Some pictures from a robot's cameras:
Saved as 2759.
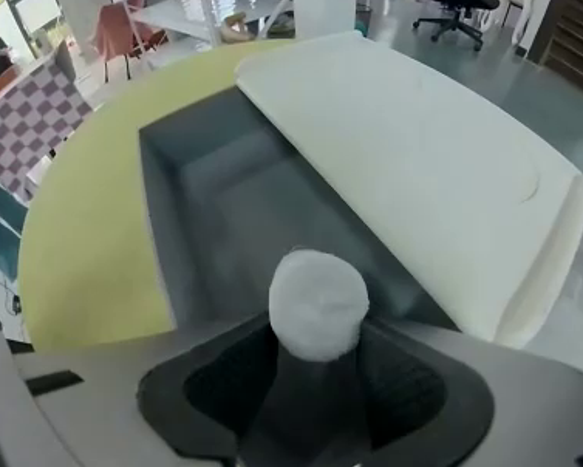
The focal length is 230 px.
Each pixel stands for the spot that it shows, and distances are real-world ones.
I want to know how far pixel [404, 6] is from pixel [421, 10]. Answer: 0.8 ft
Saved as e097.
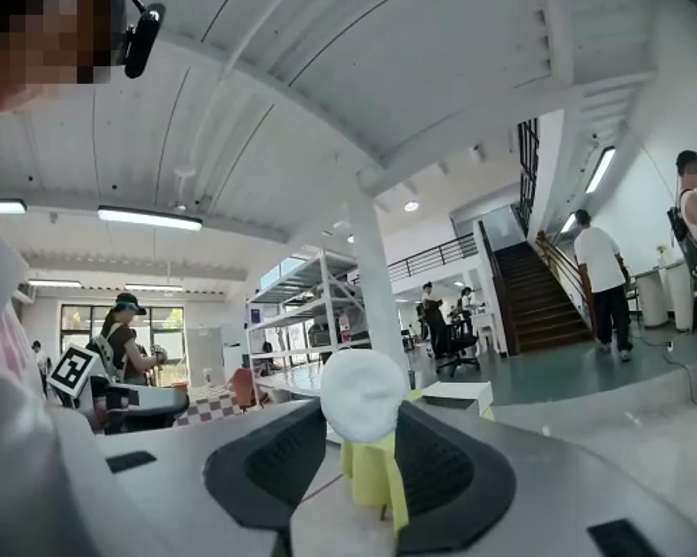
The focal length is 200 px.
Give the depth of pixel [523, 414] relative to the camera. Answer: 3.2 ft
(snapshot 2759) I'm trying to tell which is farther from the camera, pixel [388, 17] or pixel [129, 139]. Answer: pixel [388, 17]
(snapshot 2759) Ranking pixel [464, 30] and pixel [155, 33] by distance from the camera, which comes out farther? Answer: pixel [155, 33]
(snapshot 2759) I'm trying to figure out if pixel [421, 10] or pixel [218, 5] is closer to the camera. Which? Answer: pixel [218, 5]
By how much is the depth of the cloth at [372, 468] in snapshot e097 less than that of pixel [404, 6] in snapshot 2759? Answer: 4.7 ft
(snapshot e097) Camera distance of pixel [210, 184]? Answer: 6.8 ft
